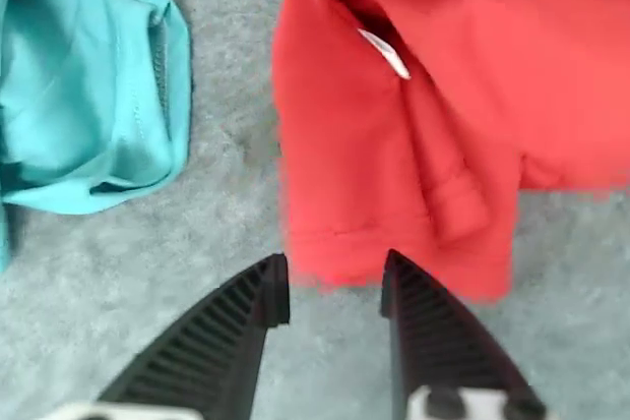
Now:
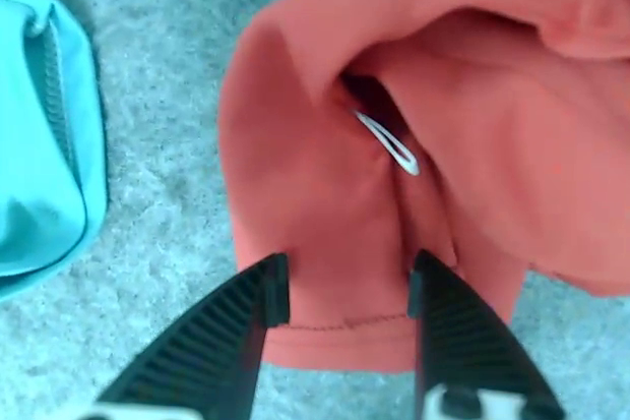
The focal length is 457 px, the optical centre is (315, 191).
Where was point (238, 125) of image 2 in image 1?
[294, 60]
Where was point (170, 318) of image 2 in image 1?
[228, 257]
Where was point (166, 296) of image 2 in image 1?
[227, 236]
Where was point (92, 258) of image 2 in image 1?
[171, 203]
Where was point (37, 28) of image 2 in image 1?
[156, 20]
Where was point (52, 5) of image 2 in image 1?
[168, 3]
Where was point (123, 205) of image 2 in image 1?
[199, 158]
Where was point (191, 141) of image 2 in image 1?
[255, 105]
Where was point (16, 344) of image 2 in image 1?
[94, 279]
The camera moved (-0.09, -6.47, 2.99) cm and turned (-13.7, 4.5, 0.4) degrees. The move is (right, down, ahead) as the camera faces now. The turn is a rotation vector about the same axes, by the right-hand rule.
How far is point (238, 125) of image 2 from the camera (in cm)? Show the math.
In image 1: (294, 60)
Lens distortion: small
Without the rotation = (294, 60) rotated by (13.7, -4.5, -0.4) degrees = (252, -71)
Shift in y = -71 − 125 = -196 px
Pixels from centre = -71 − 191 = -262 px
Depth = (focal length × move down − pixels from centre × move ahead) ÷ shift = (457 × (-6.47) − (-262) × 2.99) ÷ (-196) = (-2956.79 − (-783.38)) ÷ (-196) = -2173.41 ÷ (-196) = 11.1 cm
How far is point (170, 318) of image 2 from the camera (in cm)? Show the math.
In image 1: (228, 257)
Lens distortion: small
Without the rotation = (228, 257) rotated by (13.7, -4.5, -0.4) degrees = (191, 148)
Shift in y = 148 − 318 = -170 px
Pixels from centre = 148 − 191 = -43 px
Depth = (focal length × move down − pixels from centre × move ahead) ÷ shift = (457 × (-6.47) − (-43) × 2.99) ÷ (-170) = (-2956.79 − (-128.57)) ÷ (-170) = -2828.22 ÷ (-170) = 16.6 cm
